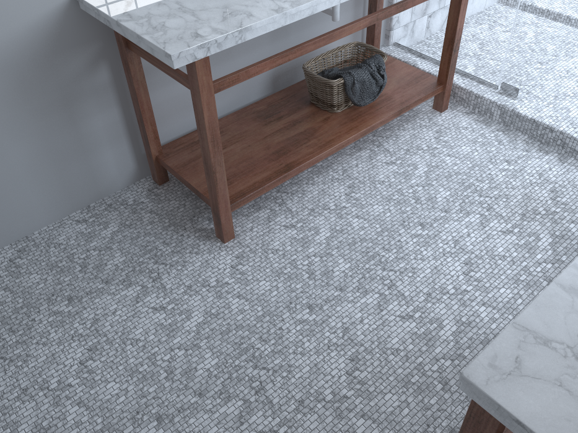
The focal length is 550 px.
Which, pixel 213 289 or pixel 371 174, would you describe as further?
pixel 371 174

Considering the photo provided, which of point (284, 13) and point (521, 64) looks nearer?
point (284, 13)

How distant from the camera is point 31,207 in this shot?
2.27 meters

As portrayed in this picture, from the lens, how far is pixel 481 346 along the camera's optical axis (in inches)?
72.8

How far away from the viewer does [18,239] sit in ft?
7.55

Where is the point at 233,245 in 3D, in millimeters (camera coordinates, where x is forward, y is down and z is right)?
(2238, 117, -224)

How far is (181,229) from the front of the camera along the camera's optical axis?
2.31 m

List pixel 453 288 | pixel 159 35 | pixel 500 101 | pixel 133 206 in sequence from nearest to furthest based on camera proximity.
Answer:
pixel 159 35 < pixel 453 288 < pixel 133 206 < pixel 500 101

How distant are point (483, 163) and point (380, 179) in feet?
1.67

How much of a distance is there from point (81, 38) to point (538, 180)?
2.01m

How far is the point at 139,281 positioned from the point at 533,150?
1915 mm

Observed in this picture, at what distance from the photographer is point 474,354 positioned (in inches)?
71.9

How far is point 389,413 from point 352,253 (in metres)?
0.68

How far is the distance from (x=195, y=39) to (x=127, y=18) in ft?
0.95

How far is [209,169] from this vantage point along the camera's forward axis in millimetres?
1995

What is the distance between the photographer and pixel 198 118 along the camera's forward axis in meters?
1.86

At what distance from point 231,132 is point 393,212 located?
83 centimetres

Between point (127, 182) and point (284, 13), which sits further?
point (127, 182)

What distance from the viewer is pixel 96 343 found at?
6.28ft

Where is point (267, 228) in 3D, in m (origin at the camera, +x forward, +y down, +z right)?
(2.30, 0.05, -0.09)

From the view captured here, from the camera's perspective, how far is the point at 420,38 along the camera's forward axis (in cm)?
542

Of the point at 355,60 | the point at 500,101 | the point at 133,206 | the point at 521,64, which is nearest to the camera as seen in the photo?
the point at 133,206

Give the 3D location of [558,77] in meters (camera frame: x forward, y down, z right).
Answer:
(4.25, -1.09, 2.10)
